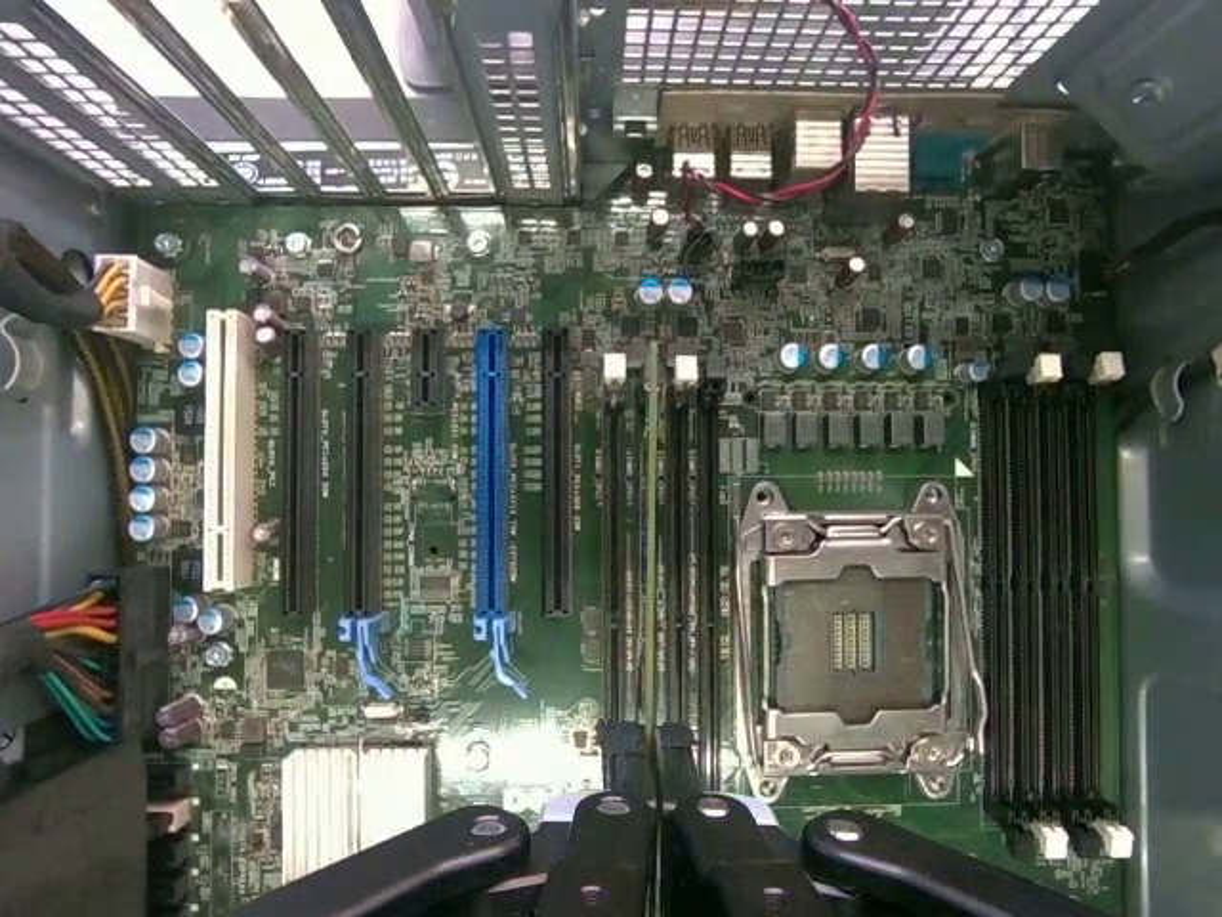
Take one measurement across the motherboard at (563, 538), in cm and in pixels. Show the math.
Real span ≈ 31.5 cm
Edges: (142, 542), (1112, 535)
Apparent span = √((1112 − 142)² + (542 − 535)²) = 970 px
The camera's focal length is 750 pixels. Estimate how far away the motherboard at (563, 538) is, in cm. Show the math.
Depth = focal length × real span / apparent span = 750 × 31.5 / 970 = 24.4 cm
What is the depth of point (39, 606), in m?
0.207
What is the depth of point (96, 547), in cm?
22.8
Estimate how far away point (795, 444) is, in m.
0.245
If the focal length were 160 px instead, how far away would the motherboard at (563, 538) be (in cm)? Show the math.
Depth = focal length × real span / apparent span = 160 × 31.5 / 970 = 5.2 cm
